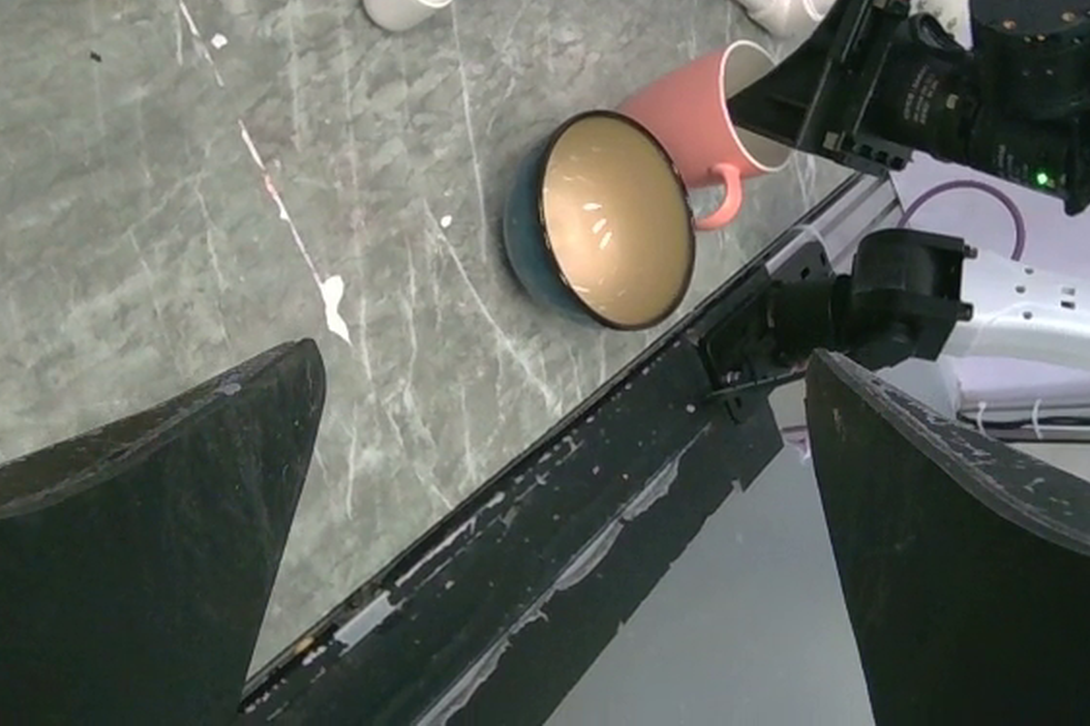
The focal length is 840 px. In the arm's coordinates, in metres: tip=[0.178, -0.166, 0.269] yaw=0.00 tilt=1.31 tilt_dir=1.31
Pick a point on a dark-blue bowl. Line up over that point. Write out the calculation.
Dark-blue bowl: at (608, 213)
Going straight down, the gripper lands at: (116, 451)
Offset right in the image ≈ 0.245 m
Offset up in the image ≈ 0.162 m
Image right, in the arm's axes = (cos(yaw), sin(yaw)) = (cos(0.00), sin(0.00)) = (1.000, 0.000)
Image up, in the arm's axes = (-sin(yaw), cos(yaw)) = (0.000, 1.000)
Move = offset right × image right + offset up × image up = 0.245 × (1.000, 0.000) + 0.162 × (0.000, 1.000) = (0.245, 0.162) m
Goal = tip + move = (0.178, -0.166) + (0.245, 0.162) = (0.423, -0.004) m
Distance to move = √(0.245² + 0.162²) = 0.294 m
Lined up before the move (within 0.02 m)? 0.294 ≥ 0.02, so no
